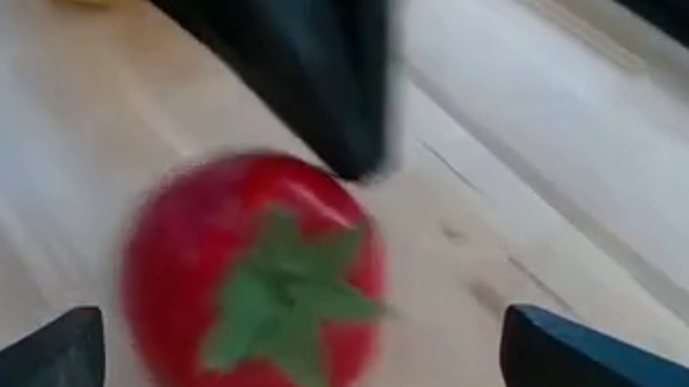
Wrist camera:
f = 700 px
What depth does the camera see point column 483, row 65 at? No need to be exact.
Roughly 27 centimetres.

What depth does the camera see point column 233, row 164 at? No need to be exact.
Roughly 15 centimetres.

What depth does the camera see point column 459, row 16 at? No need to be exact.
Roughly 29 centimetres.

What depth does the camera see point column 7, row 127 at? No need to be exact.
Roughly 24 centimetres.

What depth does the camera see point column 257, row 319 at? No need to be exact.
Roughly 14 centimetres.

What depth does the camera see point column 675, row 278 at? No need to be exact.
Roughly 22 centimetres.

